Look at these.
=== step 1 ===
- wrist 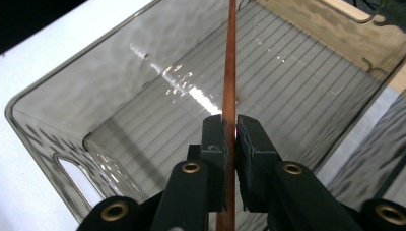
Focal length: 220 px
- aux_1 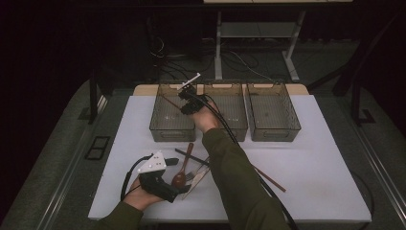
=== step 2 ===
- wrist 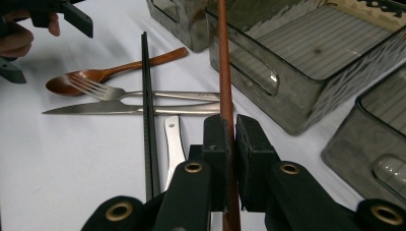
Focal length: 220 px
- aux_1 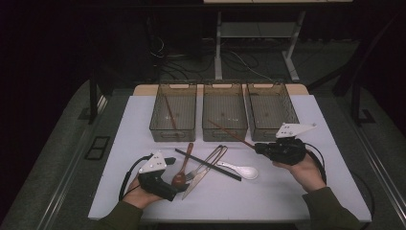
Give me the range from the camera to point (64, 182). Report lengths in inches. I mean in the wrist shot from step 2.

About 8.4 inches.

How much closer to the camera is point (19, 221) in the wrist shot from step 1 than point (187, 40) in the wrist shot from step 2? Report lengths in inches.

5.2 inches.

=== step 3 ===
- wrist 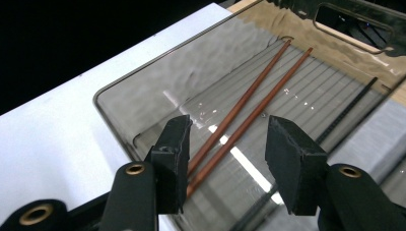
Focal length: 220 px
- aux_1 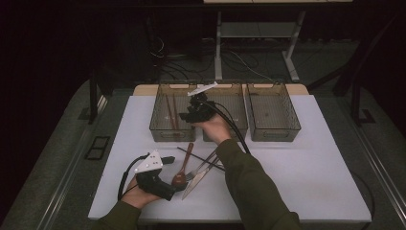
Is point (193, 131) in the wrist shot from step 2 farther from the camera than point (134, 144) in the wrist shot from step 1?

Yes.

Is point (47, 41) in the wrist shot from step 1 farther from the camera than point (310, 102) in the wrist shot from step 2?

Yes.

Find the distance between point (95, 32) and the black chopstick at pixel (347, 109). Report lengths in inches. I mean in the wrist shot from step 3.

About 14.1 inches.

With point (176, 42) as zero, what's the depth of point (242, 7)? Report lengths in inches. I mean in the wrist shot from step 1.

About 1.6 inches.

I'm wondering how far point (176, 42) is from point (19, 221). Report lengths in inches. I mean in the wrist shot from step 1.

About 7.9 inches.

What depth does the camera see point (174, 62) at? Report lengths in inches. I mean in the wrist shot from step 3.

About 8.5 inches.

